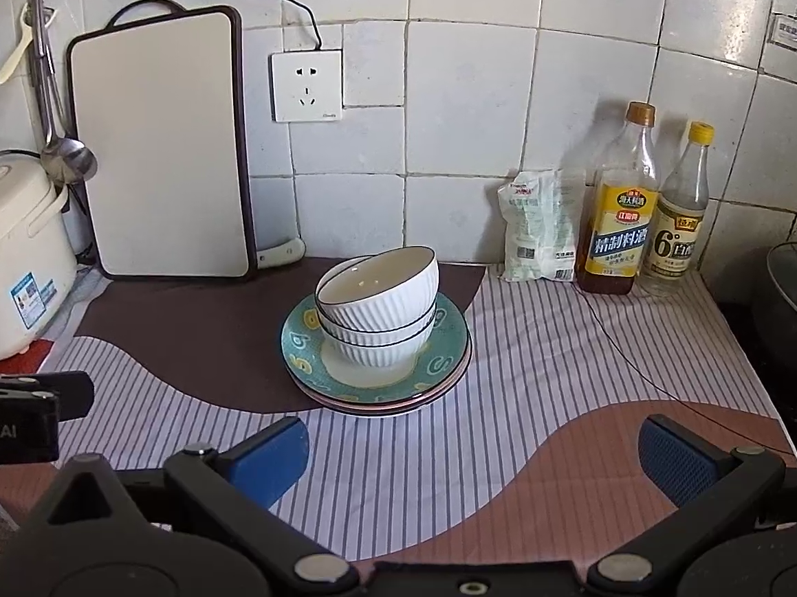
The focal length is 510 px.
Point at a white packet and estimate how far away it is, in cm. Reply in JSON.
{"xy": [540, 203], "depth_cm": 65.6}
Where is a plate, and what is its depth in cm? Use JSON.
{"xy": [303, 336], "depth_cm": 53.8}
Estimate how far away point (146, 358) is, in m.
0.53
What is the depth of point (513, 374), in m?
0.56
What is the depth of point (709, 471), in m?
0.09
